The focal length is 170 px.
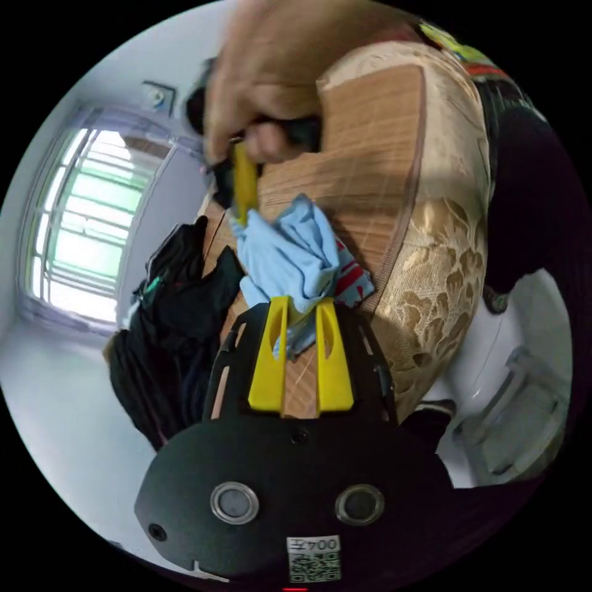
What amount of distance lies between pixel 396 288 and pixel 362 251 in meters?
0.069

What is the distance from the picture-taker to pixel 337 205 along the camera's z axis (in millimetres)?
261

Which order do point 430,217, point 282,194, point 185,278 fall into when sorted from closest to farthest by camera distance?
1. point 430,217
2. point 282,194
3. point 185,278

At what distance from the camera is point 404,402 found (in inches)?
7.06

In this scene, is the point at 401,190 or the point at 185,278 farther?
the point at 185,278

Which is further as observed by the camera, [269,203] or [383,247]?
[269,203]

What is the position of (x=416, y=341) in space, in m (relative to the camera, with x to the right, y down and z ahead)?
(0.134, 0.046, 0.167)

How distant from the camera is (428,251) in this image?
0.161m

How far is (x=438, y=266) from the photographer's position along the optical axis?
0.156 m

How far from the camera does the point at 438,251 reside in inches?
6.12

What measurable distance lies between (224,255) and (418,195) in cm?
51.4

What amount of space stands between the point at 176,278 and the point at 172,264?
75 mm

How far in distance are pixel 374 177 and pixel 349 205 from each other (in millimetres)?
64

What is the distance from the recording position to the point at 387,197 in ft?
0.659

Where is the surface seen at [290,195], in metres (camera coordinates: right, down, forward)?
(-0.018, -0.250, 0.367)

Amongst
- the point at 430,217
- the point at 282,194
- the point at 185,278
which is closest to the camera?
the point at 430,217

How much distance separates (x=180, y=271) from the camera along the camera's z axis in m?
0.650

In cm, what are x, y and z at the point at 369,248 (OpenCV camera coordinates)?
(9.4, -6.8, 21.0)

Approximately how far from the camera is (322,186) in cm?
29.6

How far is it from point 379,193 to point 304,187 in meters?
0.186

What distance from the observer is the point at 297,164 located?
14.94 inches

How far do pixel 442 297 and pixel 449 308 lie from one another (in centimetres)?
2.0

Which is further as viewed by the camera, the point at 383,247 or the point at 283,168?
the point at 283,168
